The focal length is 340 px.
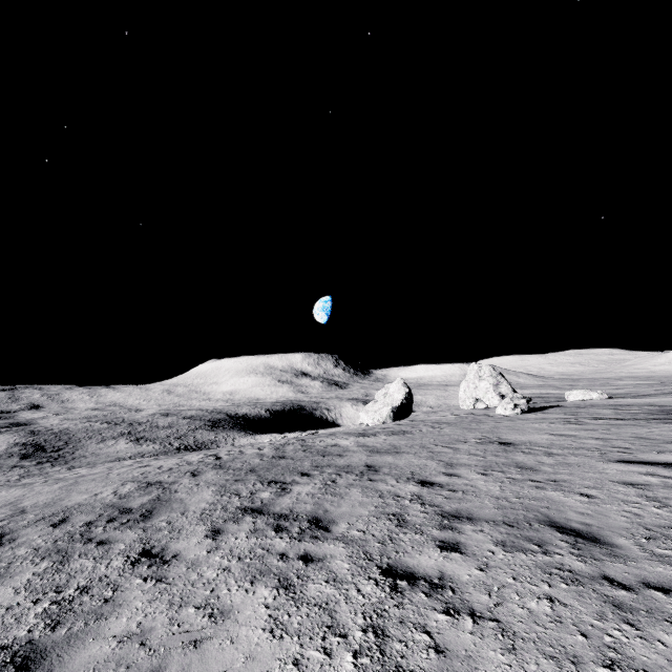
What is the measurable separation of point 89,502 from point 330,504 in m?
6.77

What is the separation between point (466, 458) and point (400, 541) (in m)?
6.23

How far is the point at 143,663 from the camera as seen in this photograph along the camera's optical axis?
3.26 metres

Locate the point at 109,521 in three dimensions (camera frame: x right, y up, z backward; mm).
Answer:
(-4940, -4046, -7336)

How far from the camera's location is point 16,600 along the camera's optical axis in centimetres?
454

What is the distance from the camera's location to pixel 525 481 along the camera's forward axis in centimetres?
761

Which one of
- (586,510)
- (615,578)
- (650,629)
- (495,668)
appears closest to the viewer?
(495,668)

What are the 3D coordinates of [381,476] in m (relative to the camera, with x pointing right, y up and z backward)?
(1.24, -3.81, -9.13)

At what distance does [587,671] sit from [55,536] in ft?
28.6

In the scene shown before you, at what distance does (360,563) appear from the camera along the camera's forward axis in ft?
15.2

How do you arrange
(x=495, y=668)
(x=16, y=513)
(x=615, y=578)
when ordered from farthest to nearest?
(x=16, y=513) > (x=615, y=578) > (x=495, y=668)

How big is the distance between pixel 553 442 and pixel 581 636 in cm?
1030

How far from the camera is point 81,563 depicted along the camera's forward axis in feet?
17.8

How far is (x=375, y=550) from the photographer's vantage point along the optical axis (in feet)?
16.2

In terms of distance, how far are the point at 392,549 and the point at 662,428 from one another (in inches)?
532

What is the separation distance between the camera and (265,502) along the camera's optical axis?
771 centimetres

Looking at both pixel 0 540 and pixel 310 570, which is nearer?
pixel 310 570

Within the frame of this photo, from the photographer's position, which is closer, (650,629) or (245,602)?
(650,629)

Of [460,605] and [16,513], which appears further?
[16,513]

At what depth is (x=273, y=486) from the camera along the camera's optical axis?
8961 millimetres

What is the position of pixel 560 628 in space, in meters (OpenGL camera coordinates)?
(2.12, -2.77, -3.18)

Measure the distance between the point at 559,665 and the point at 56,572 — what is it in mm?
6697

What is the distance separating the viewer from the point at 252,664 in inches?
123
